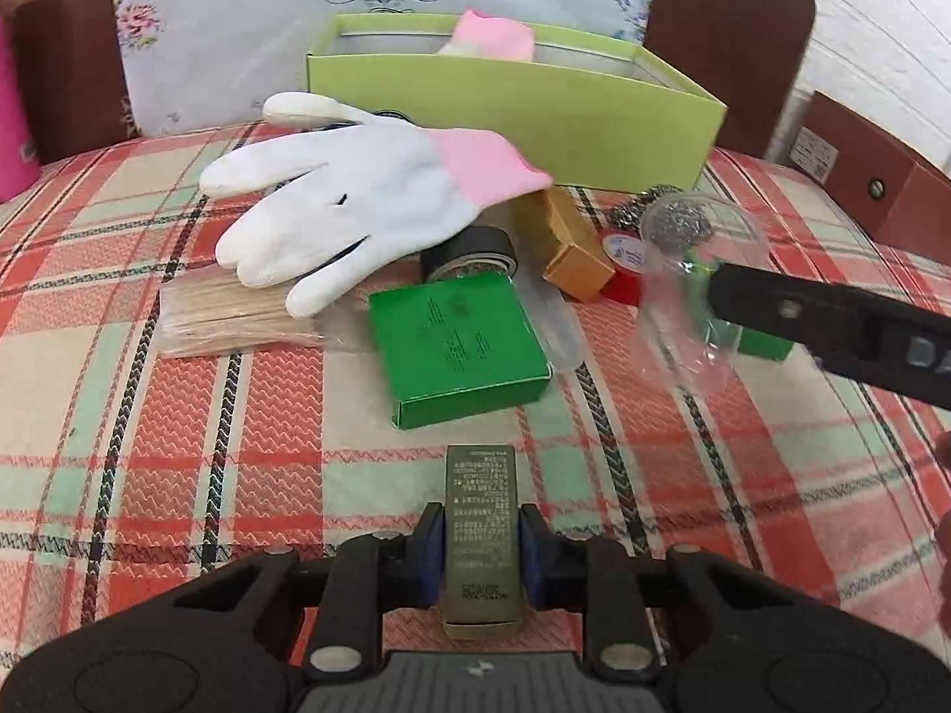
From where the camera stands, is the open lime box at 520,120 or the pink cuff at 489,168 closer?
Answer:
The pink cuff.
From where the camera stands, is the golden box at 566,239 or the flat green box at 457,352 closer?
Answer:
The flat green box.
From where the camera stands, is the black tape roll at 470,252 or the plaid cloth at 156,444 closer?
Answer:
The plaid cloth.
How far into the scene is the narrow olive box at 480,497, counting from the camera?
Answer:
14.2 cm.
Planning a pinch grasp on the flat green box at 457,352: how wide is it?
Answer:
6.4 cm.
